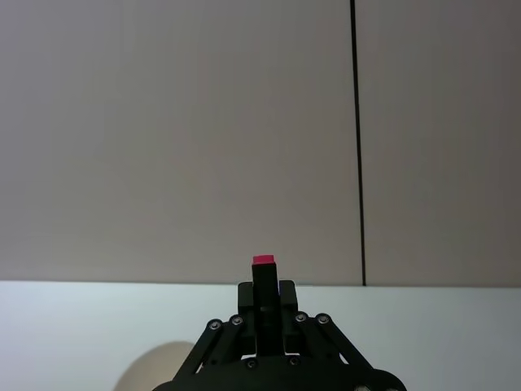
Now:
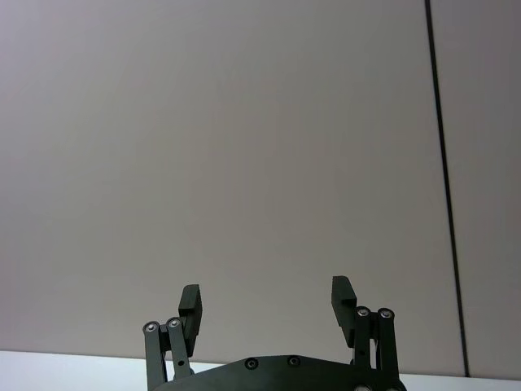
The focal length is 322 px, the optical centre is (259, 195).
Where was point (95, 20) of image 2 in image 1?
out of view
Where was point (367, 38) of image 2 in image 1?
out of view
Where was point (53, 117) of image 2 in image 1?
out of view
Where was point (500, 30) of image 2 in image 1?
out of view
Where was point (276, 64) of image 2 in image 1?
out of view
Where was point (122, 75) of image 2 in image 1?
out of view
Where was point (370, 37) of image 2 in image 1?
out of view
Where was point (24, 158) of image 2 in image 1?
out of view
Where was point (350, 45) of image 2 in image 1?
out of view
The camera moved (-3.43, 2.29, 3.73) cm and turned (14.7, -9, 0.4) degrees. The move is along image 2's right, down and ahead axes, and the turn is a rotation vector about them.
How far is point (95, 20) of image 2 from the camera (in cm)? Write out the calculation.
Match in image 1: out of view, so can't triangulate
Depth: about 42.4 cm
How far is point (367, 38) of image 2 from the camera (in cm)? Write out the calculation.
Match in image 1: out of view, so can't triangulate
Depth: about 33.9 cm
